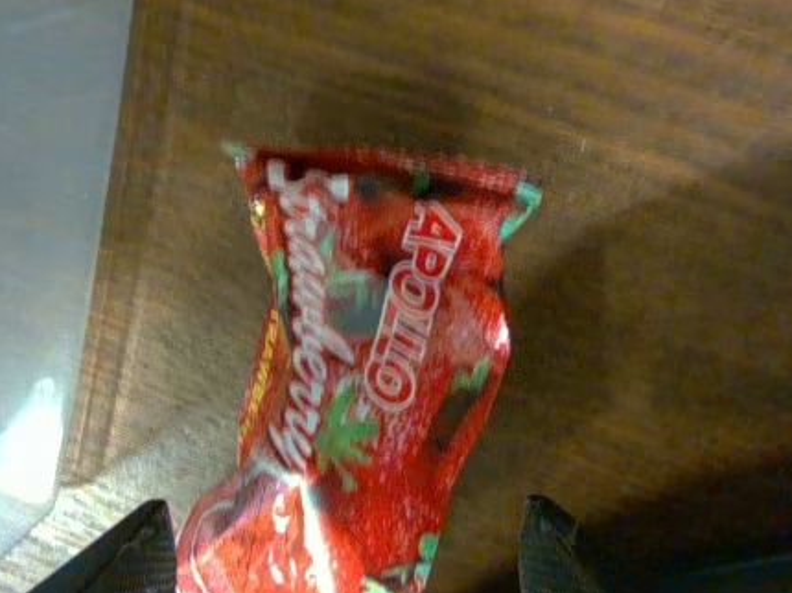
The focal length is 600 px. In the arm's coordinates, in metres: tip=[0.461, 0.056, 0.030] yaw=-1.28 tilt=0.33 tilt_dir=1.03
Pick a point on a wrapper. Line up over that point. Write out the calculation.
Wrapper: at (369, 391)
Going straight down, the gripper lands at: (346, 530)
Gap right in the picture ≈ 0.004 m
Gap up in the picture ≈ 0.023 m
Picture right, in the arm's axes = (cos(yaw), sin(yaw)) = (cos(-1.28), sin(-1.28)) = (0.287, -0.958)
Picture up, in the arm's axes = (-sin(yaw), cos(yaw)) = (0.958, 0.287)
Move = gap right · picture right + gap up · picture up = 0.004 · (0.287, -0.958) + 0.023 · (0.958, 0.287) = (0.023, 0.003) m
Target = tip + move = (0.461, 0.056) + (0.023, 0.003) = (0.484, 0.059) m
Length of the move = √(0.023² + 0.003²) = 0.023 m
Lined up already (within 0.02 m)? 0.023 ≥ 0.02, so no
